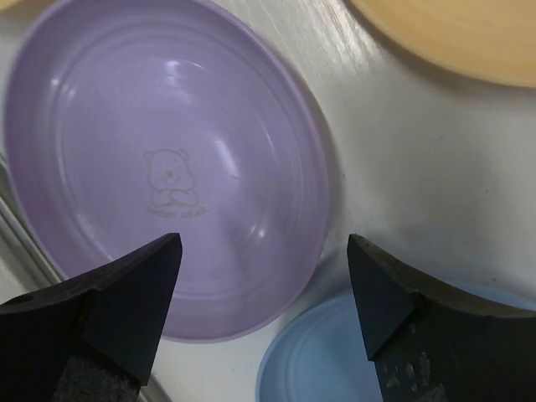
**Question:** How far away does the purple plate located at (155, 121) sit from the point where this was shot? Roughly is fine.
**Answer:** Approx. 19 cm.

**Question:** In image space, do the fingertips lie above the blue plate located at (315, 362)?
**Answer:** Yes.

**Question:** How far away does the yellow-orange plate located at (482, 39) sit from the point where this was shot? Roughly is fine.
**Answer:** Approx. 13 cm.

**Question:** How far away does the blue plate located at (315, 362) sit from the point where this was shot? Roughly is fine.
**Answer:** Approx. 21 cm.

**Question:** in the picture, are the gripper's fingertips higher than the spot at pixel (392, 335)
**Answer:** Yes.

